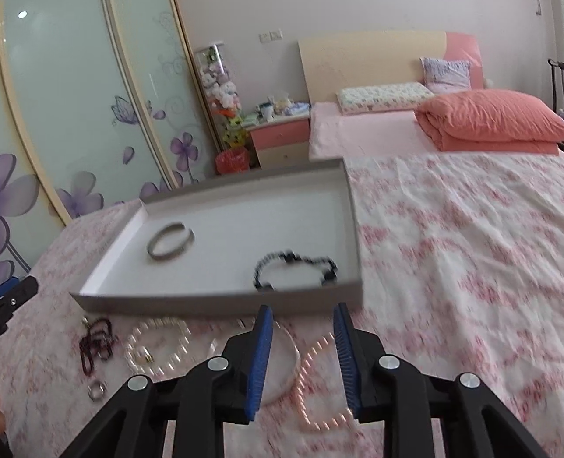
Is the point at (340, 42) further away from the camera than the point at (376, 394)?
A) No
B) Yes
B)
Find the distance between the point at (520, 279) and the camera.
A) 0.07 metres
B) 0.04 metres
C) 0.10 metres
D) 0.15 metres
D)
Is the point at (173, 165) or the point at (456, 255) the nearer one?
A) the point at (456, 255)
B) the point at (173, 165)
A)
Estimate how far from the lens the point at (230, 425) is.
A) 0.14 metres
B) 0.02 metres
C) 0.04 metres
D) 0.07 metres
A)
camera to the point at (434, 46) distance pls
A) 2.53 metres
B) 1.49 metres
B)
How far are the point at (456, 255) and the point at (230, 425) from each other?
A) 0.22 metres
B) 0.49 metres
A)
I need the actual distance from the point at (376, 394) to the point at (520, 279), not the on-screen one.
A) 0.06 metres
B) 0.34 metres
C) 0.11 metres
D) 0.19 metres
D)
